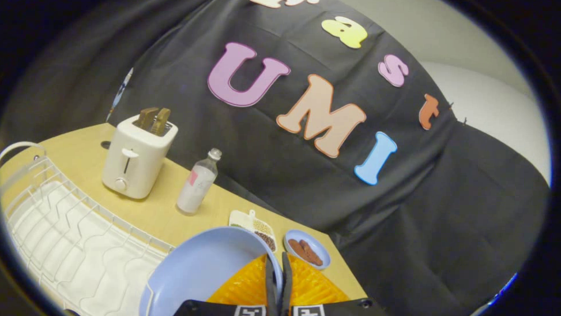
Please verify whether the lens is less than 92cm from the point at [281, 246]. Yes
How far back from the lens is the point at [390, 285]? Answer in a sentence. The point at [390, 285] sits 64.1cm from the camera.
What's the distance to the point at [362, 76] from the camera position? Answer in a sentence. The point at [362, 76] is at a depth of 72.2cm.
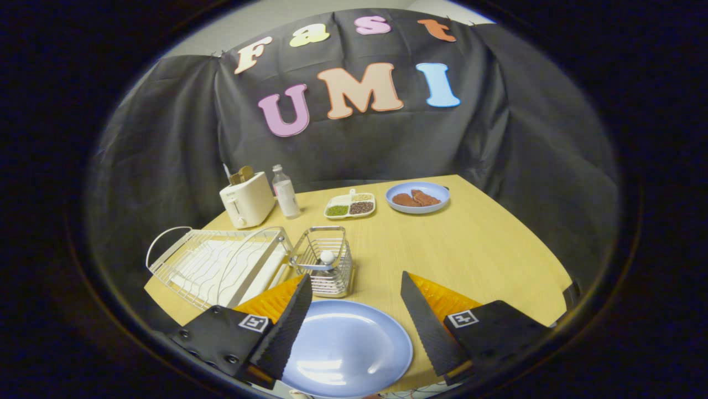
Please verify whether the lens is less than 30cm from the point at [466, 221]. No
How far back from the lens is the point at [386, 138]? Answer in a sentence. The point at [386, 138] sits 71.5cm from the camera.
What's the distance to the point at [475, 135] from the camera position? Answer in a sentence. The point at [475, 135] is at a depth of 62.4cm.
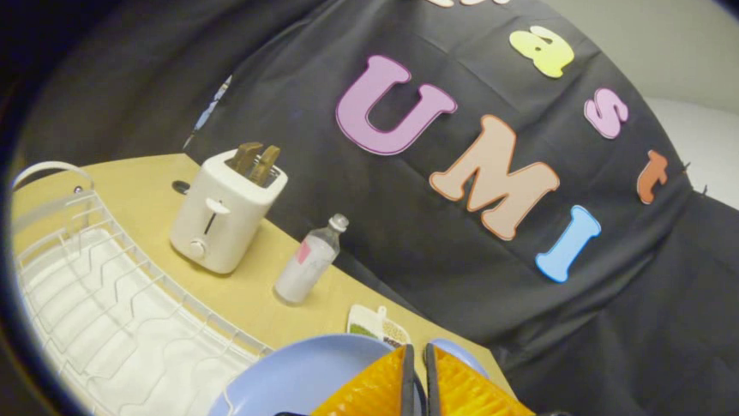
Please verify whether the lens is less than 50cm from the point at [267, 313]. Yes
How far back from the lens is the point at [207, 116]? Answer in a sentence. The point at [207, 116] sits 70.1cm from the camera.
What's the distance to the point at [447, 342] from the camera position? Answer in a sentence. The point at [447, 342] is at a depth of 55.7cm.
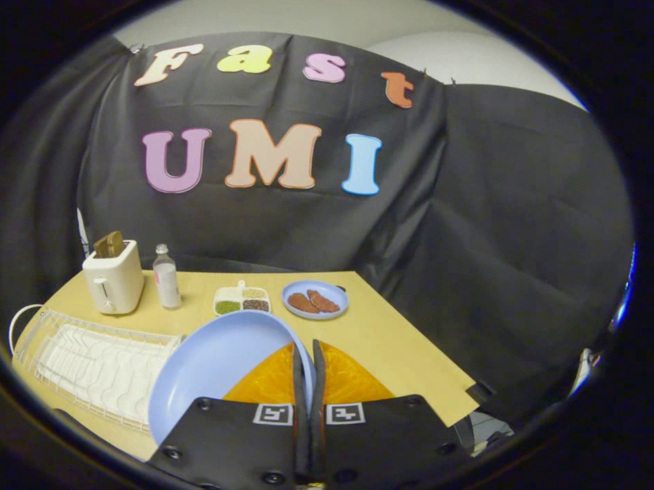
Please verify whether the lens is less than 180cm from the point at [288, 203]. Yes
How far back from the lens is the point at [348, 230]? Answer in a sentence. The point at [348, 230] sits 88.0cm from the camera.
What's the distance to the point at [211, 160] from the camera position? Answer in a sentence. The point at [211, 160] is at a depth of 66.5cm.
